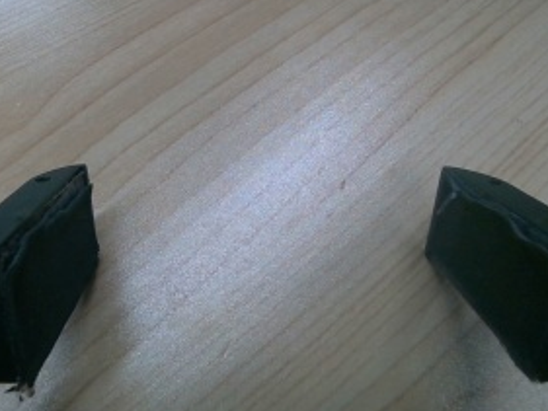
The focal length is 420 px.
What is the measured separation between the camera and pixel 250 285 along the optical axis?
0.337ft

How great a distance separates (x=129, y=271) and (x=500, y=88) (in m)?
0.12

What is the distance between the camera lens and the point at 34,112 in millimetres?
114

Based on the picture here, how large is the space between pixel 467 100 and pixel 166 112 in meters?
0.09

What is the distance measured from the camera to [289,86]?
0.13 meters

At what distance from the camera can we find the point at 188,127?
4.63 inches

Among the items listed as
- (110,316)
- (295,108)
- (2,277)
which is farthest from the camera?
(295,108)

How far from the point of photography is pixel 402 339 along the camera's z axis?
10.2 centimetres

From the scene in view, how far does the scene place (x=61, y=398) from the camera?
89 millimetres

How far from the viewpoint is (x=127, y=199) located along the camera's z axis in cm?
10.8

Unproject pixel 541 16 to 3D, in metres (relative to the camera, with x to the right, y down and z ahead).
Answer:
(0.089, -0.063, 0.148)

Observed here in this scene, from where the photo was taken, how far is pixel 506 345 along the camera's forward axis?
8.1 centimetres

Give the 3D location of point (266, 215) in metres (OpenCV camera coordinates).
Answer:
(-0.002, 0.002, 0.110)

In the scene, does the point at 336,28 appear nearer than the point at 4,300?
No

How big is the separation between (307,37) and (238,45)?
2.2cm

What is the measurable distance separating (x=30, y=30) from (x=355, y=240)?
118mm

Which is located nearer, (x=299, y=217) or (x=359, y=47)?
(x=299, y=217)

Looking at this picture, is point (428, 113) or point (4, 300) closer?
point (4, 300)

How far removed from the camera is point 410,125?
0.12 metres

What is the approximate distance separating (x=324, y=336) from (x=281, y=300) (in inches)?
0.49

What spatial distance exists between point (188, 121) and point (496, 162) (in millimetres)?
87

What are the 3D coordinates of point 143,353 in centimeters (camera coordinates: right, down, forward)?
(-3.0, 3.4, 9.4)

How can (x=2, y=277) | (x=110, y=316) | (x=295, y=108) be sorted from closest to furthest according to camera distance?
1. (x=2, y=277)
2. (x=110, y=316)
3. (x=295, y=108)
